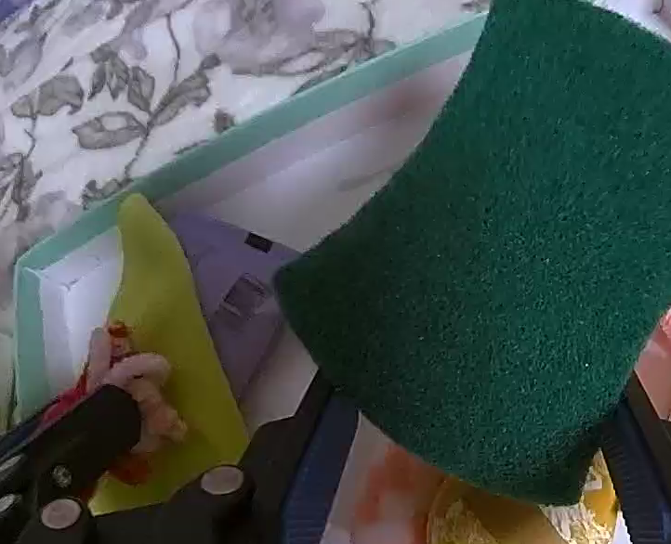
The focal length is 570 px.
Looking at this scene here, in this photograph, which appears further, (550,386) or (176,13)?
(176,13)

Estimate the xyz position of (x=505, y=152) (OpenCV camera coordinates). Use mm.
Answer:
(31, -22, 100)

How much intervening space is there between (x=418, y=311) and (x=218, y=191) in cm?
13.5

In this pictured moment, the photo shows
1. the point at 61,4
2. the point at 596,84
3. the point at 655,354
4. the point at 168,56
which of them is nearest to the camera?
the point at 596,84

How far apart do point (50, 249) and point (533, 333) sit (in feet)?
0.663

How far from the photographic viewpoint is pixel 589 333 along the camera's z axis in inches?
3.68

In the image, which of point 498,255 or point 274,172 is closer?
point 498,255

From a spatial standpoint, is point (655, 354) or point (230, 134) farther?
point (230, 134)

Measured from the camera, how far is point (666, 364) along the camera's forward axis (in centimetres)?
13.6

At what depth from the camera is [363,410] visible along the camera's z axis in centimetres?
10.8

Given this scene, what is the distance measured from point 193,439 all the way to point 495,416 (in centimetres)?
10.4

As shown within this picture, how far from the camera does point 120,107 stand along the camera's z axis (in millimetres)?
279

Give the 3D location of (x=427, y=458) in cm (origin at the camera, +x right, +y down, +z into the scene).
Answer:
(1.6, 3.5, 10.3)

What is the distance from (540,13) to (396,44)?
0.132 meters

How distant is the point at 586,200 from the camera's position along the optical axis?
9.4cm

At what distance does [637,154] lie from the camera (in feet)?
0.300

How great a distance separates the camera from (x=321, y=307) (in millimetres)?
113

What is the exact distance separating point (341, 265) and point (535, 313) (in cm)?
3.8

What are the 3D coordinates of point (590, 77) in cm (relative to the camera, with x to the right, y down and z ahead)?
(4.7, -3.7, 9.5)

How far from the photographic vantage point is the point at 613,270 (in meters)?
0.092

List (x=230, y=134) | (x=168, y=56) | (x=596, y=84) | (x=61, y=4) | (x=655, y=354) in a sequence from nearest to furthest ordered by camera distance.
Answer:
(x=596, y=84) → (x=655, y=354) → (x=230, y=134) → (x=168, y=56) → (x=61, y=4)

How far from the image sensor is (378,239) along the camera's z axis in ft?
0.357
